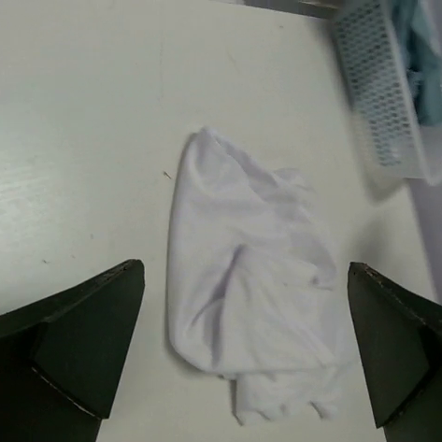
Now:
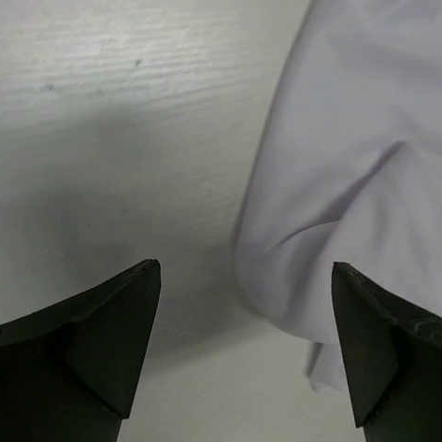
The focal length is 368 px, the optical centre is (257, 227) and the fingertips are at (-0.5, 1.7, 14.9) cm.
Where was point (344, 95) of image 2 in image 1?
[205, 227]
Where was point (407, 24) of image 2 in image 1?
[225, 186]
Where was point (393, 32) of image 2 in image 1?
[220, 191]
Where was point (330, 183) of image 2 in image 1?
[211, 277]
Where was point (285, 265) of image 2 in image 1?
[201, 334]
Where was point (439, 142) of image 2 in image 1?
[259, 239]
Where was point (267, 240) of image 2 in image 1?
[186, 321]
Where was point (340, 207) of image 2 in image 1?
[221, 289]
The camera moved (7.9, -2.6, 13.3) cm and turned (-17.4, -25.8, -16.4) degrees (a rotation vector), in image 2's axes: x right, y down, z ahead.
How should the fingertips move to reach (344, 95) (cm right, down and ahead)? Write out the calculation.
In image 1: (205, 227)
Lens distortion: small
Corrected for the turn = (205, 227) rotated by (17.4, 25.8, 16.4) degrees = (396, 118)
Disparity in x = 396 - 344 = 52 px
Pixels from centre = 396 - 257 = 139 px
Depth = (focal length * move right - pixels from centre * move ahead) / disparity = (368 * 7.9 - 139 * 13.3) / 52 = (2907.2 - 1848.7) / 52 = 1058.5 / 52 = 20.4 cm
Right of the camera = (x - centre x) * depth / focal length = (344 - 257) * 20.4 / 368 = 4.8 cm
Down from the camera = (y - centre y) * depth / focal length = (95 - 227) * 20.4 / 368 = -7.3 cm
From the fingertips = (right, down, depth) - fingertips = (4.8, -7.3, 20.4) - (-0.5, 1.7, 14.9) = (5.3, -9.0, 5.5) cm
Between the fingers? no
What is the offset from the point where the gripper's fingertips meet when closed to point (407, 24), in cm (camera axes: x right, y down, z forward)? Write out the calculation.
In image 1: (225, 186)
Lens distortion: small
Corrected for the turn = (225, 186) rotated by (17.4, 25.8, 16.4) degrees = (435, 74)
Disparity in y = 74 - 24 = 50 px
Pixels from centre = 74 - 227 = -153 px
Depth = (focal length * move down - pixels from centre * move ahead) / disparity = (368 * (-2.6) - (-153) * 13.3) / 50 = (-956.8 - (-2034.9)) / 50 = 1078.1 / 50 = 21.6 cm
Right of the camera ≈ 9.0 cm
Down from the camera ≈ -12.1 cm
From the fingertips = (right, down, depth) - fingertips = (9.0, -12.1, 21.6) - (-0.5, 1.7, 14.9) = (9.5, -13.8, 6.7) cm
Between the fingers? no
